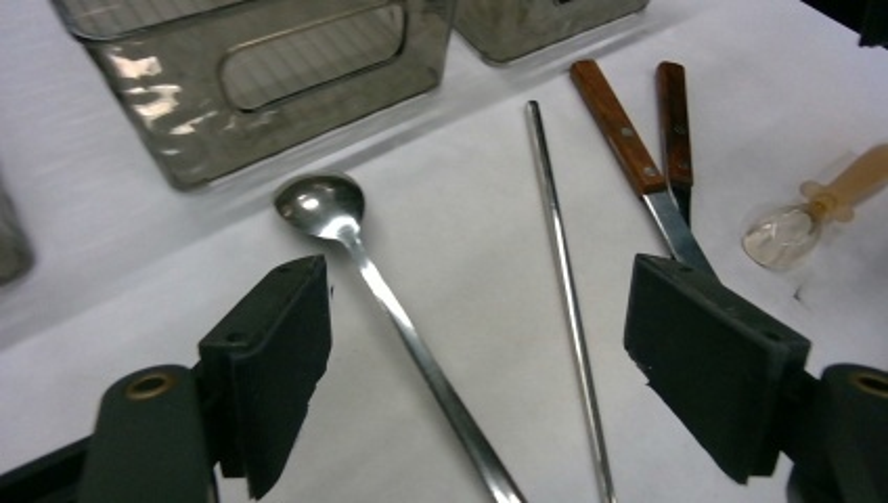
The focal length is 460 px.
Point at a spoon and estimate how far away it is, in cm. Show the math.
Pixel: (782, 235)
Edges: (804, 183), (833, 219)
Apparent size = √((833 - 804)² + (219 - 183)²) = 46 px
Physical size ≈ 2.3 cm
Depth = focal length × physical size / apparent size = 460 × 2.3 / 46 = 23.0 cm
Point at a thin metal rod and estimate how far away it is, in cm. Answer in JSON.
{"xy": [547, 179], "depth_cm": 22.8}
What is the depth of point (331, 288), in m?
0.185
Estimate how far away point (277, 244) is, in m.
0.193
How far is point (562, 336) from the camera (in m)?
0.189
